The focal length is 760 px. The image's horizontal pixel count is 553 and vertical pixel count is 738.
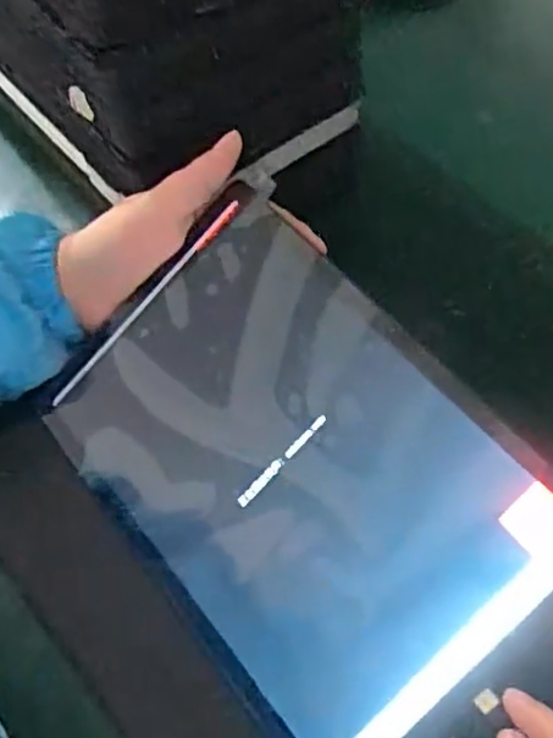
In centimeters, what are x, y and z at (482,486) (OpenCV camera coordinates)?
(7.8, 4.5, 28.1)

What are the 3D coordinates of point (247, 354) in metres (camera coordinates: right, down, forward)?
(-0.013, -0.006, 0.347)

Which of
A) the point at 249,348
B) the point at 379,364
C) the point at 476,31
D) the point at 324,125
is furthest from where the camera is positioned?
the point at 476,31

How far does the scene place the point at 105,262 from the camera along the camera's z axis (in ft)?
1.265

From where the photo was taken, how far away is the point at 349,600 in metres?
0.295

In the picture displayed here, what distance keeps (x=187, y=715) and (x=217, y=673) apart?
0.020 meters

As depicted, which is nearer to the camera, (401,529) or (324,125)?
(401,529)

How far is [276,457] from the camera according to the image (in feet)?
1.068

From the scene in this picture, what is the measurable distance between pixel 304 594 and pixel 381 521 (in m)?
0.044

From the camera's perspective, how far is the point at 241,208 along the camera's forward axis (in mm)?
376

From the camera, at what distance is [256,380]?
0.343 metres

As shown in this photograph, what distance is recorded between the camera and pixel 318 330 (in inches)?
13.13

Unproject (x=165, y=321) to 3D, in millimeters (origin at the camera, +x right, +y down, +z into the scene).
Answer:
(-53, -22, 373)

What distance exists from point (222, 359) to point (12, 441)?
4.71 inches

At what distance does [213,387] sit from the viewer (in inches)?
13.86

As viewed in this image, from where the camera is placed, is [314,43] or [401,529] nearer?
[401,529]

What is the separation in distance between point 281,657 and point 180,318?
0.536ft

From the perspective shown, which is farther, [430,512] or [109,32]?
[109,32]

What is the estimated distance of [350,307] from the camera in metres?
0.329

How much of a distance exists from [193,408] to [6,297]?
10.6 cm

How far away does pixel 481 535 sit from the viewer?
279 mm

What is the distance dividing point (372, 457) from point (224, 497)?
7.1 cm

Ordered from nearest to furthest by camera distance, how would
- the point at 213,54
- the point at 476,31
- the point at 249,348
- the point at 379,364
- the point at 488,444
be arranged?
1. the point at 488,444
2. the point at 379,364
3. the point at 249,348
4. the point at 213,54
5. the point at 476,31
